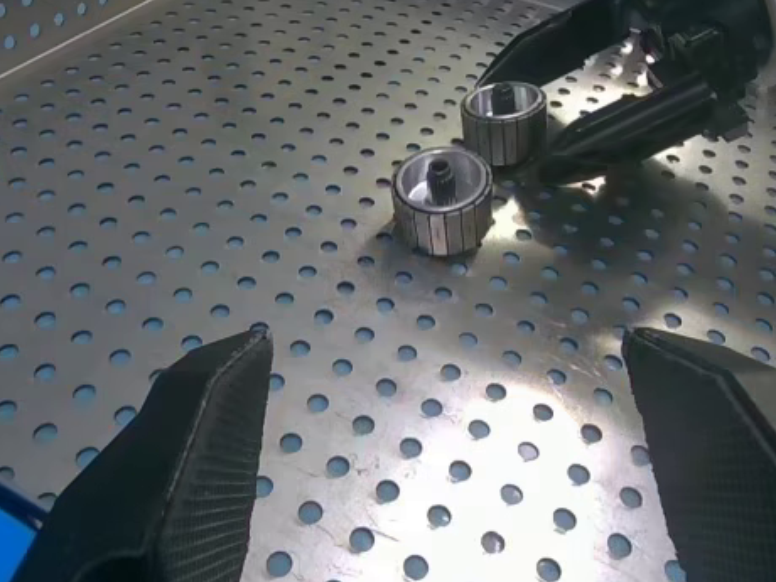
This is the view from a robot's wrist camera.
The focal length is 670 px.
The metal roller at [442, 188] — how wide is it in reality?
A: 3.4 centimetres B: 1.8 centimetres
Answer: A
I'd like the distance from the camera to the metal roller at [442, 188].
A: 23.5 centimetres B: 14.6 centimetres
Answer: A
